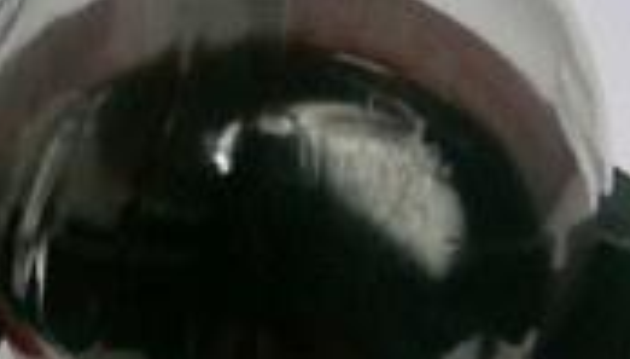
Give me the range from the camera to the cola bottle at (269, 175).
Roughly 65 millimetres from the viewpoint.
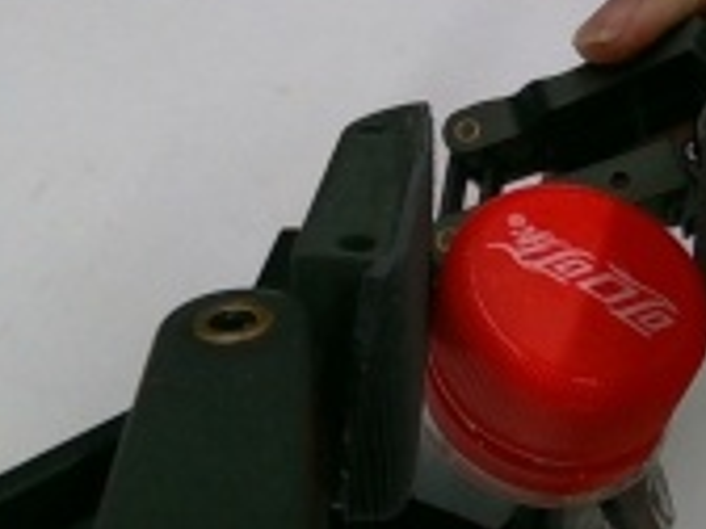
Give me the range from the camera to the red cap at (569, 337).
Roughly 100 millimetres from the viewpoint.
